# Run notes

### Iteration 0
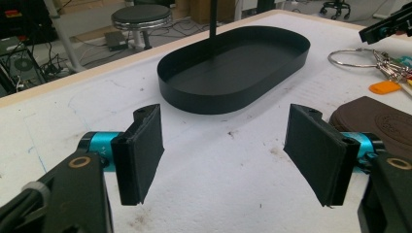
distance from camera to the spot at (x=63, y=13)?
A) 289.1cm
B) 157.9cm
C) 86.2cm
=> B

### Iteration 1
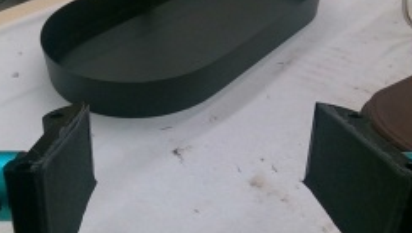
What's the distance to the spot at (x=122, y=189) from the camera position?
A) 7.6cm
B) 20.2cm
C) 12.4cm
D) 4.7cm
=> B
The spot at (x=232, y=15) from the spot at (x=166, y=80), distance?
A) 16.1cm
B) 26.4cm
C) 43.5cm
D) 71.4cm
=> A
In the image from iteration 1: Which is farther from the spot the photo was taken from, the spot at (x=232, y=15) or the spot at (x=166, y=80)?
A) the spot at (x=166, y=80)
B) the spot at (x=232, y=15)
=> B

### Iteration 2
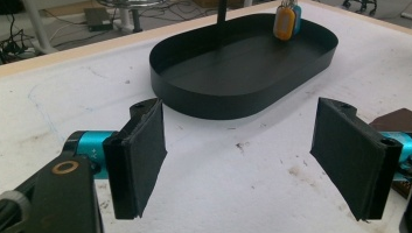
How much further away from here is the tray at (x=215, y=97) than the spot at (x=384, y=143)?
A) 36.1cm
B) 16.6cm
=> B
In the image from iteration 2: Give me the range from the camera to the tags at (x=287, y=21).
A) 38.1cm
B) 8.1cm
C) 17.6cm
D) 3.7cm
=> A
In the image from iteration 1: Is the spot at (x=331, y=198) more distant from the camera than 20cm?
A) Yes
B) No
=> B
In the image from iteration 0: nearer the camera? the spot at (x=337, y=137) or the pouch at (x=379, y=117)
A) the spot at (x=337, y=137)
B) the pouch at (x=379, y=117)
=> A
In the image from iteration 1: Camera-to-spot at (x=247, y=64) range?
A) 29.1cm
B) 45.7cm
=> A
